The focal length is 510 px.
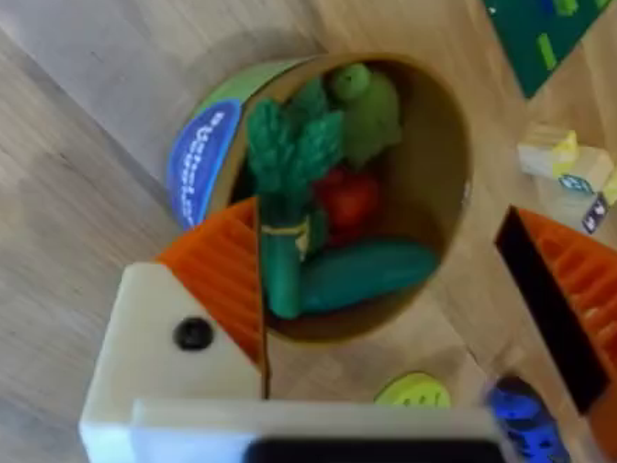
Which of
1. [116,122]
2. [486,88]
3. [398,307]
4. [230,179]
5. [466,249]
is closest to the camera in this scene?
[230,179]

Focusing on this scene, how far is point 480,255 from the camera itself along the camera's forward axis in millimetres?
442

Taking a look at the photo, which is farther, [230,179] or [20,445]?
[20,445]

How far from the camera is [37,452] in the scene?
0.270 meters

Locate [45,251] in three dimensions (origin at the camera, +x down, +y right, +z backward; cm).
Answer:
(1.0, -13.2, -24.4)

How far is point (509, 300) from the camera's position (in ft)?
1.594

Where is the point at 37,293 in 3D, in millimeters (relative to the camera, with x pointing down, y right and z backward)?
(31, -138, -247)

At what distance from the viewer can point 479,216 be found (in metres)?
0.428

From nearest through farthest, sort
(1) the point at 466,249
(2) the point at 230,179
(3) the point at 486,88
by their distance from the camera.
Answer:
(2) the point at 230,179 < (3) the point at 486,88 < (1) the point at 466,249

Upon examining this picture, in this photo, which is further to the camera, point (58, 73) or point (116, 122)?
point (116, 122)

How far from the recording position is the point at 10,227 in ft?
0.762

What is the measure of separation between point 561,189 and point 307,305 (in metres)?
0.330

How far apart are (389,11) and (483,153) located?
14.3 centimetres

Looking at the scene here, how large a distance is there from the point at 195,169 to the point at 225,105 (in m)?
0.033

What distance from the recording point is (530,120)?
0.433 meters

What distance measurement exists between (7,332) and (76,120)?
0.369 ft

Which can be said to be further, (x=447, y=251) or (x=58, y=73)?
(x=447, y=251)

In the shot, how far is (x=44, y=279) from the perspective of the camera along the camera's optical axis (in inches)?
9.74

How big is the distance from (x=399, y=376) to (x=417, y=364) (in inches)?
0.74

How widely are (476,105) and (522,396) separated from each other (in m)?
0.311

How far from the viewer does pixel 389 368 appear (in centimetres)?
41.5

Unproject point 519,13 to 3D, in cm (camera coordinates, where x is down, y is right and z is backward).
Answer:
(-16.4, 15.7, -40.0)

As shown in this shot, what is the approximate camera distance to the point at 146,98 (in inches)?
10.04
